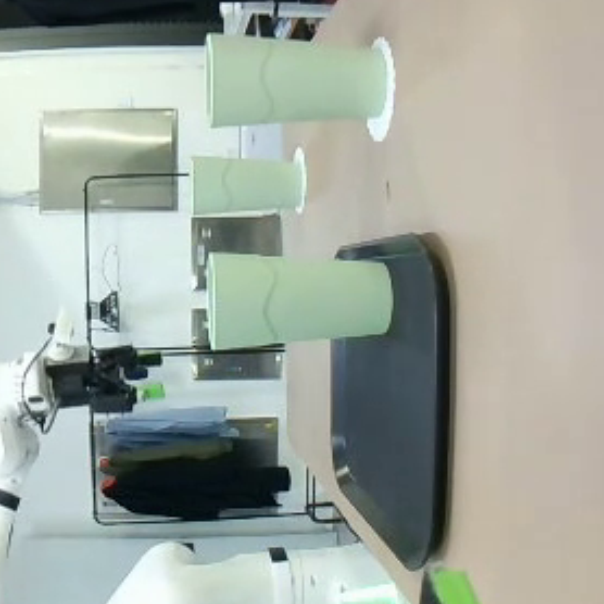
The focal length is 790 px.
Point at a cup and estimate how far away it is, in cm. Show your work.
Position in the image: (266, 300)
Edge pixels: (299, 259), (299, 340)
Apparent span = 340 − 259 = 81 px
Actual span ≈ 6.9 cm
Depth = focal length × actual span ÷ apparent span = 790 × 6.9 ÷ 81 = 67.3 cm
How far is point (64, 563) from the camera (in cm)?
452.8
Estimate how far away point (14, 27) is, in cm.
416.8
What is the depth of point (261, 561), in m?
1.12
